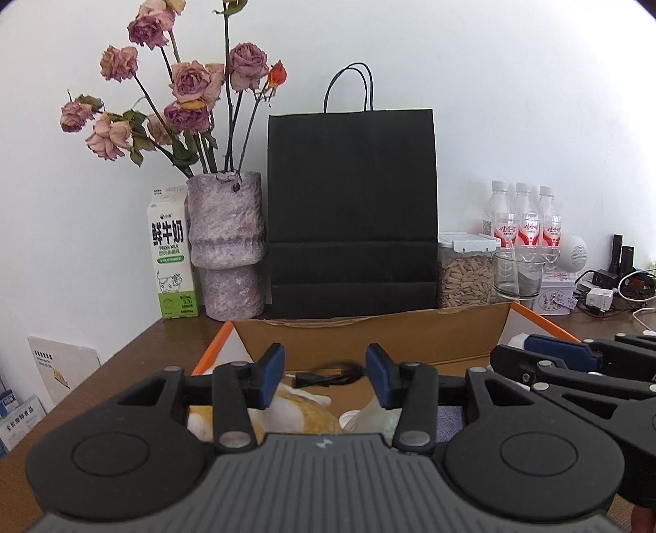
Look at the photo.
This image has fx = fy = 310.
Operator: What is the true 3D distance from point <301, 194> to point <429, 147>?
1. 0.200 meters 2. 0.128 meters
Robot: 1. 0.200 meters
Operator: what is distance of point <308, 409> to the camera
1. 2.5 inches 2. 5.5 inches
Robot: 2. 5.5 inches
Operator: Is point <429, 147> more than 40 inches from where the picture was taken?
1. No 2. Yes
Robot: 1. No
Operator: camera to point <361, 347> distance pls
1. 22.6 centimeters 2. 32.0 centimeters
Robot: 2. 32.0 centimeters
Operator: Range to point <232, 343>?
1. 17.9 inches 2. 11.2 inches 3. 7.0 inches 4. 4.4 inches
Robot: 2. 11.2 inches
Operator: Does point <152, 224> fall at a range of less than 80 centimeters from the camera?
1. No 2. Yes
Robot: 2. Yes
